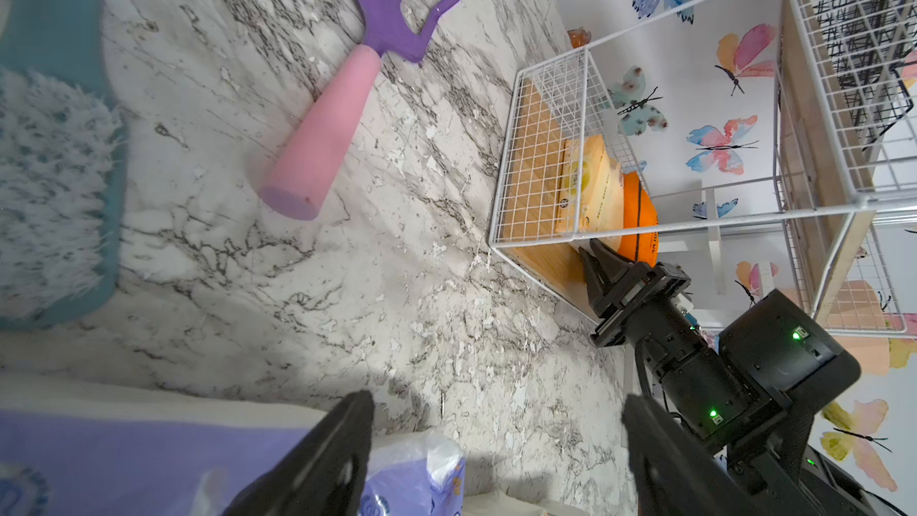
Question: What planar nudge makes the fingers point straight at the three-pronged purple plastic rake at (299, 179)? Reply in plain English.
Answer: Aligning the claw with the three-pronged purple plastic rake at (299, 179) in the tool frame takes 9.0 centimetres left and 3.1 centimetres up.

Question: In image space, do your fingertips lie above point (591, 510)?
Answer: Yes.

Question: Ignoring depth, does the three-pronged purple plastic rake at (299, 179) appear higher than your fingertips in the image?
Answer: Yes.

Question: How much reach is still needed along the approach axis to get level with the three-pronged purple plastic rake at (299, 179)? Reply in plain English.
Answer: Only counting the approach direction, the three-pronged purple plastic rake at (299, 179) is forward of the fingertip plane by 8.4 centimetres.

